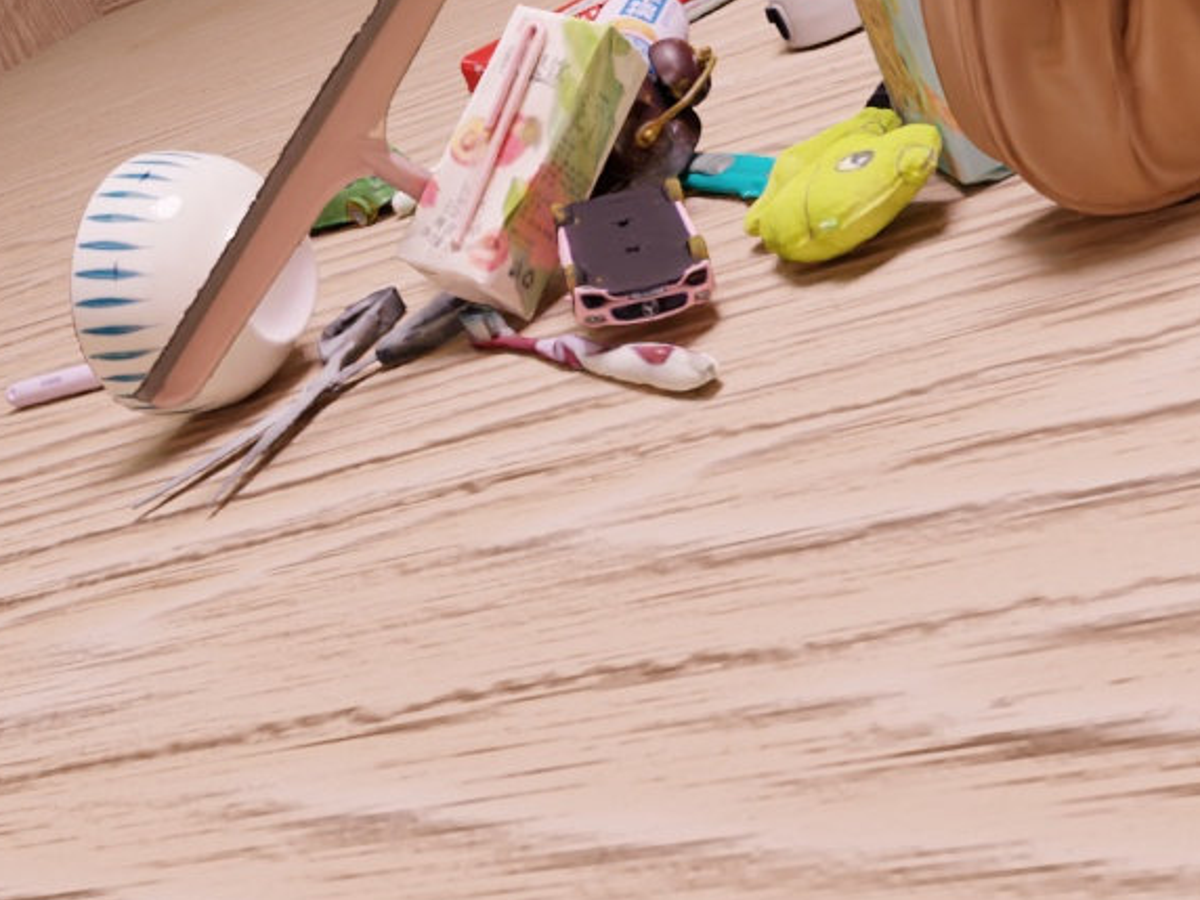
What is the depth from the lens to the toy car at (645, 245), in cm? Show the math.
Edges: (566, 280), (705, 242)
True size parallel to the image plane ≈ 5.5 cm
Size in pixels = √((705 - 566)² + (280 - 242)²) = 144 px
Focal length ≈ 1930 px
Distance from the camera = focal length × true size / size in pixels = 1930 × 5.5 / 144 = 73.7 cm
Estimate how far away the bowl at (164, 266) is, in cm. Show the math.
Edges: (192, 152), (192, 412)
True size parallel to the image plane ≈ 11.3 cm
Size in pixels = 412 - 152 = 260 px
Distance from the camera = focal length × true size / size in pixels = 1930 × 11.3 / 260 = 83.9 cm
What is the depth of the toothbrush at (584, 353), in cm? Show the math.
Edges: (461, 323), (717, 379)
True size parallel to the image plane ≈ 9.6 cm
Size in pixels = √((717 - 461)² + (379 - 323)²) = 262 px
Distance from the camera = focal length × true size / size in pixels = 1930 × 9.6 / 262 = 70.7 cm
